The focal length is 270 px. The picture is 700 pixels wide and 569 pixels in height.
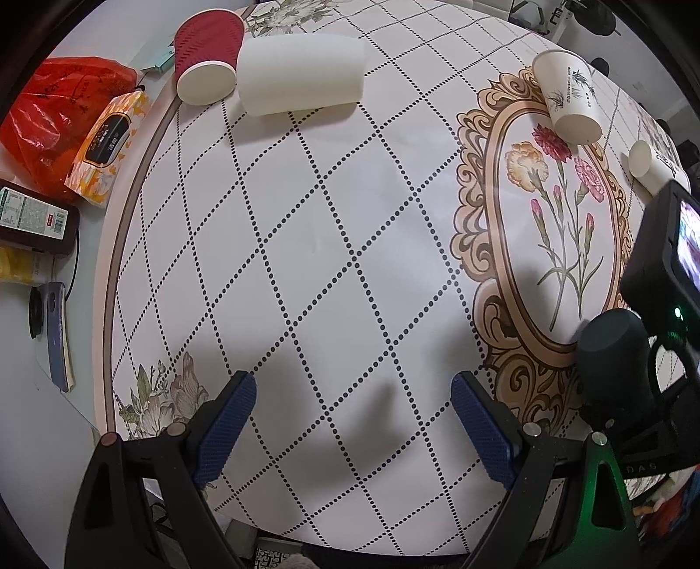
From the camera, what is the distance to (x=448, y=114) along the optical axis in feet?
0.59

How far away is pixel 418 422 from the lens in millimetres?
168

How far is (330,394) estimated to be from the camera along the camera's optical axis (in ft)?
0.57

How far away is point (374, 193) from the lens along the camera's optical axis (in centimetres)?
17.9

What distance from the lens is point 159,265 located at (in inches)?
7.51

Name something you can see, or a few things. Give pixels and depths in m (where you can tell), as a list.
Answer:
- large white cup (302,74): 0.137 m
- red plastic bag (61,114)
- dark labelled packet (35,219)
- red ribbed cup (205,61)
- orange tissue pack (107,144)

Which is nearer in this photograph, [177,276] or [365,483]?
[365,483]

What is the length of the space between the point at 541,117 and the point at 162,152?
39.3 cm

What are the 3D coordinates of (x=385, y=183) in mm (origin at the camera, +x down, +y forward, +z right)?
(-81, 179, 24)

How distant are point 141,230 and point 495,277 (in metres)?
0.31

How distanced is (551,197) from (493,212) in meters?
0.07

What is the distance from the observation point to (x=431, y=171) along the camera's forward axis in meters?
0.18

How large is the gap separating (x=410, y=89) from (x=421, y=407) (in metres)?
0.26

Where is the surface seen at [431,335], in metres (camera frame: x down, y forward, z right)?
(0.024, 0.171, 0.053)

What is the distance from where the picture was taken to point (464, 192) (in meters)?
0.17

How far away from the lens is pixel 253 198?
186 millimetres

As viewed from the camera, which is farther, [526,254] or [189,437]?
[526,254]

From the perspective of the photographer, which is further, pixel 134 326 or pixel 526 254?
pixel 134 326
